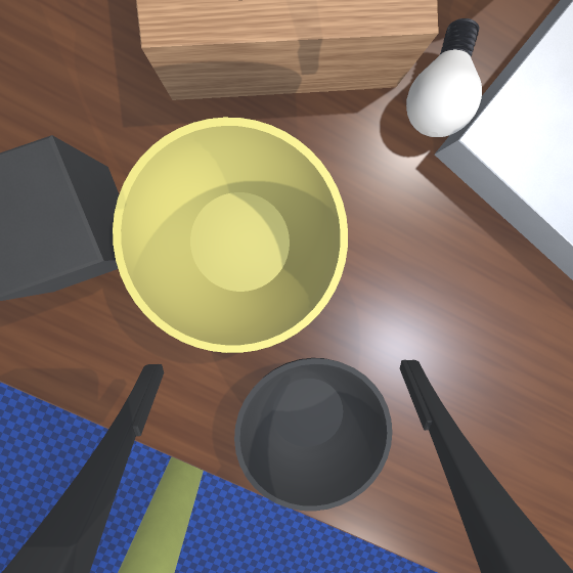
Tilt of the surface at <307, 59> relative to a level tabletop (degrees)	90
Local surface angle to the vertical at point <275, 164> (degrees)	21
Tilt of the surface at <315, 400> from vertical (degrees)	90
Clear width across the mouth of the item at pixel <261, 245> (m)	0.10
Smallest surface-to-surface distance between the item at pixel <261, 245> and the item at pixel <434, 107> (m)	0.07
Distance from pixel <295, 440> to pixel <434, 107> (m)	0.21
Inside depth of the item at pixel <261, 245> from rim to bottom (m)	0.05
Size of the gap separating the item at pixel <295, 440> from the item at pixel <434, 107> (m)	0.14
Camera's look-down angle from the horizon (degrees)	84
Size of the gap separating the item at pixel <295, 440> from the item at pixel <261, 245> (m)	0.02
